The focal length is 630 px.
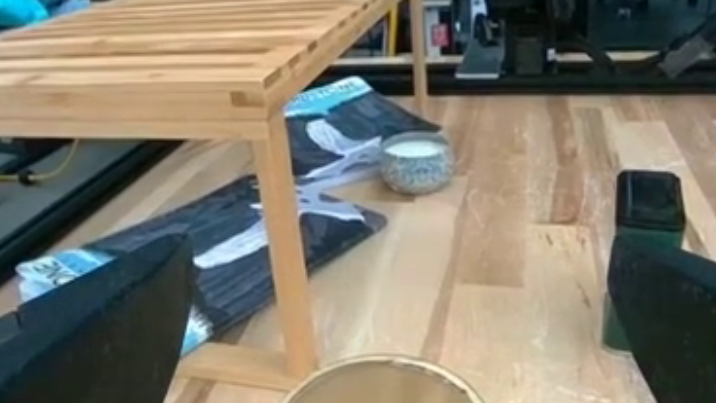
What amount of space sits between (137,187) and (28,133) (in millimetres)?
299

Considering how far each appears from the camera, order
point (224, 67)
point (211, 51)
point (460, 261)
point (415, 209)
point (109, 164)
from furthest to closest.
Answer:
point (109, 164) > point (415, 209) > point (460, 261) > point (211, 51) > point (224, 67)

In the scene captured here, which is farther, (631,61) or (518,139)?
(631,61)

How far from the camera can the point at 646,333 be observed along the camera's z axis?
0.098 m

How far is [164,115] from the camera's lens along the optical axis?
0.894ft

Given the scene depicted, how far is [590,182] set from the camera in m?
0.519

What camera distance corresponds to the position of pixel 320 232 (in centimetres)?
46.5

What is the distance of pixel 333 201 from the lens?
513mm

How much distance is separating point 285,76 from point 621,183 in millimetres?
188

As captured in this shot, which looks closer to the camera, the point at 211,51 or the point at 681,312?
the point at 681,312

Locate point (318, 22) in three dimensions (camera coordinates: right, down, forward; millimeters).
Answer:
(-23, -104, 358)

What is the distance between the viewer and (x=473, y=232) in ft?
1.521

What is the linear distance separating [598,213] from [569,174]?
67mm

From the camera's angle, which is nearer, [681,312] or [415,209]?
[681,312]

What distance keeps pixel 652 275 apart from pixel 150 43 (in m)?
0.317

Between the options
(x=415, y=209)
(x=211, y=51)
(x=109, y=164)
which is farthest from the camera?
(x=109, y=164)

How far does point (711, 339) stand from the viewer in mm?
84

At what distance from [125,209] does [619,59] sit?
1.879 feet

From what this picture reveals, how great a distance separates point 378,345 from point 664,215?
0.167 m

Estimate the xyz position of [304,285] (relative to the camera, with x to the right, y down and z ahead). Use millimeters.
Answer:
(-26, 40, 311)

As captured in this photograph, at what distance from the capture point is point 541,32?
2.301 ft

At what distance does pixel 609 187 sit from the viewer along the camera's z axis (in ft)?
1.660

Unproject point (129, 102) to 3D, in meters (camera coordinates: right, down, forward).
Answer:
(-0.101, -0.044, 0.274)
